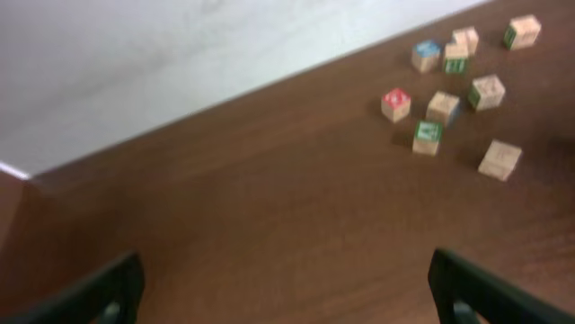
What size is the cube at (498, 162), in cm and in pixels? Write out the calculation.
Actual size ≈ 4.2 cm
Endpoints: (492, 176), (508, 144)
Size in the image = √((508 - 492)² + (176 - 144)²) = 36 px
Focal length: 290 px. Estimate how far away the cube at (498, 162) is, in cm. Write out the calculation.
Depth = focal length × actual size / size in the image = 290 × 4.2 / 36 = 33.8 cm
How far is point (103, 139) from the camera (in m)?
0.59
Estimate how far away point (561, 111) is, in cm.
37.8
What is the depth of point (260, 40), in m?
0.49
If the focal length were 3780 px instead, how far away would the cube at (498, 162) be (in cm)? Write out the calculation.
Depth = focal length × actual size / size in the image = 3780 × 4.2 / 36 = 441.0 cm
